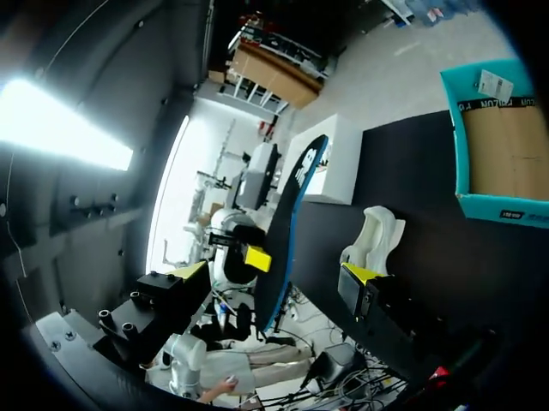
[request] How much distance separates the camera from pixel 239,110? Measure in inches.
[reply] That's 181 in.
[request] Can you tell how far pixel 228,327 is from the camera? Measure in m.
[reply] I'd say 2.07 m.
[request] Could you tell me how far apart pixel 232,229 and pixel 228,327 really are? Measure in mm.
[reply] About 2533 mm.
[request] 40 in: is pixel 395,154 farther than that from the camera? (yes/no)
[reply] no
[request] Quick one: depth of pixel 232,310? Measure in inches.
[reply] The camera is 69 in from pixel 232,310.
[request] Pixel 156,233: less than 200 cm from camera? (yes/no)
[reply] no
